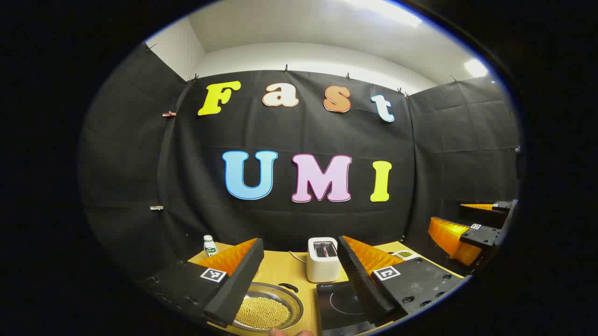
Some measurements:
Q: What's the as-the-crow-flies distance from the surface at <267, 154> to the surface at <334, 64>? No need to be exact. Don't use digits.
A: One hundred centimetres
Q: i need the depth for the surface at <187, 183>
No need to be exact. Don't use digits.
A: Seventy-nine centimetres
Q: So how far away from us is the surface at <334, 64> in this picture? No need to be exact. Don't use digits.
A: Eighty-nine centimetres
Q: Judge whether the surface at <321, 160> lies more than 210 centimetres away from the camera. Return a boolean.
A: False
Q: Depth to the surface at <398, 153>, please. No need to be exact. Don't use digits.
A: Eighty-six centimetres
